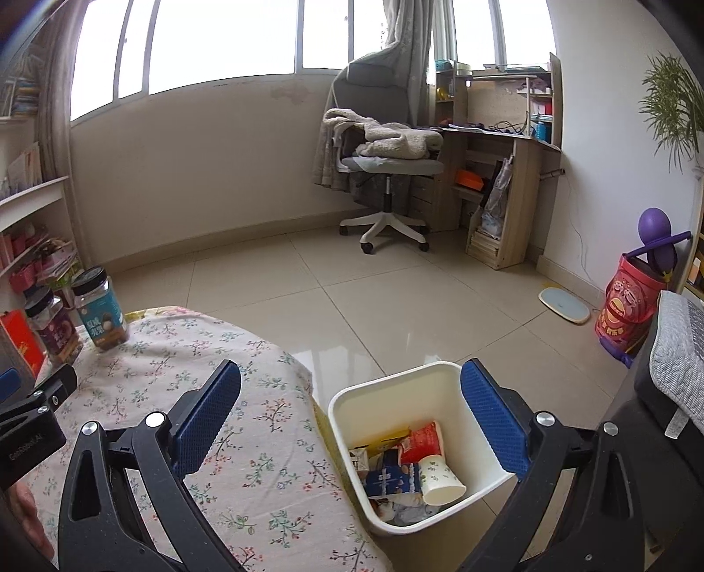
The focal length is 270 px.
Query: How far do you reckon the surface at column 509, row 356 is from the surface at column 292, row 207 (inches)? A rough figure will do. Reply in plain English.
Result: From the surface at column 509, row 356 to the surface at column 292, row 207 it is 58 inches.
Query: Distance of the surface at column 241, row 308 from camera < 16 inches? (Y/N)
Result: N
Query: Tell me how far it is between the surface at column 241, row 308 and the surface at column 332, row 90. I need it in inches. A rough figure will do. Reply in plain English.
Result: Straight-line distance, the surface at column 241, row 308 to the surface at column 332, row 90: 52 inches.
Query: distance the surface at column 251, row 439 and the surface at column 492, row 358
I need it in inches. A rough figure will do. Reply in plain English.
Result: The distance of the surface at column 251, row 439 from the surface at column 492, row 358 is about 29 inches.
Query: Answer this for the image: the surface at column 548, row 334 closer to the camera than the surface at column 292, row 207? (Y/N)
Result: Y
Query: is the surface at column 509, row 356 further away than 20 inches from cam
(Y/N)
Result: Y
